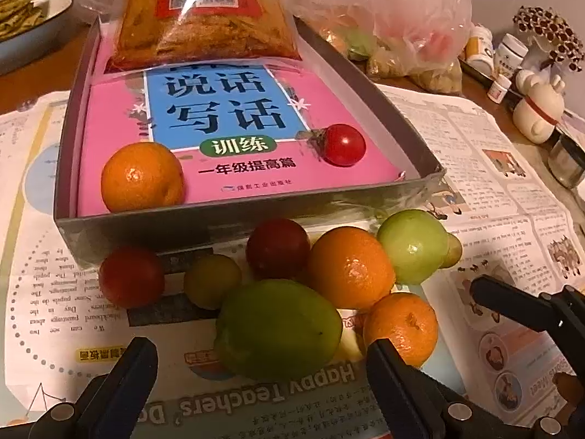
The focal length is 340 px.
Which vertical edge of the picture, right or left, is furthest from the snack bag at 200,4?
right
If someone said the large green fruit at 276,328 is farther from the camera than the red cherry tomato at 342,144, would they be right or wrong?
wrong
